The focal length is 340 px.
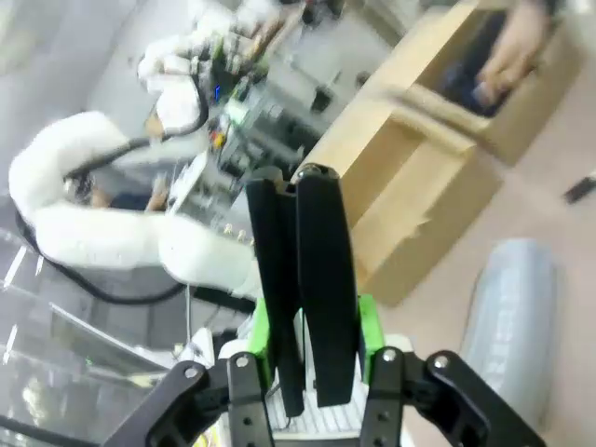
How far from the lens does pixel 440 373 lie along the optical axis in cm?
9.7

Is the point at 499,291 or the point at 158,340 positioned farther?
the point at 158,340

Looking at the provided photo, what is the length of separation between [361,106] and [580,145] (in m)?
0.41

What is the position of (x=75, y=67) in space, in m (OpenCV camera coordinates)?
(-2.799, -2.047, 3.200)

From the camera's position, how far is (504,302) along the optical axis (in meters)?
0.26

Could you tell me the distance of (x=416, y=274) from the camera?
420mm

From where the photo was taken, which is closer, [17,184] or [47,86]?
[17,184]

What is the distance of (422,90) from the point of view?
1.446ft

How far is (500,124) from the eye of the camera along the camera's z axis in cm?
32.7

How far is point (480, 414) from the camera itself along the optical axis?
77 millimetres

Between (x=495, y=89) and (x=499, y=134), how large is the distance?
5.8 centimetres

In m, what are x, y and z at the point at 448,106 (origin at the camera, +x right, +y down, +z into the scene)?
(0.196, -0.161, 0.387)

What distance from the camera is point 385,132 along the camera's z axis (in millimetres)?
501

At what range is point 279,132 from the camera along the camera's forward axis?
7.649 feet

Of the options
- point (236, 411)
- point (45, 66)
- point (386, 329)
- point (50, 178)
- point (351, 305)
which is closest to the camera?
point (236, 411)

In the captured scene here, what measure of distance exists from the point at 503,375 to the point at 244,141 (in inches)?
78.07

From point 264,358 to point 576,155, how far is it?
0.41 meters

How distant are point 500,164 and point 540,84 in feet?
0.41

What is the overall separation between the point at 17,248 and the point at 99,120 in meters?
3.00

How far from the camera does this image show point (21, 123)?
2466 mm

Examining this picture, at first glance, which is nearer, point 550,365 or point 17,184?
point 550,365

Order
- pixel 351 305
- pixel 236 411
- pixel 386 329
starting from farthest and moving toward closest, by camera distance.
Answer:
pixel 386 329
pixel 351 305
pixel 236 411

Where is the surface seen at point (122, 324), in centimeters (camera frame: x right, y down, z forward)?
(-199.9, 107.5, 334.3)
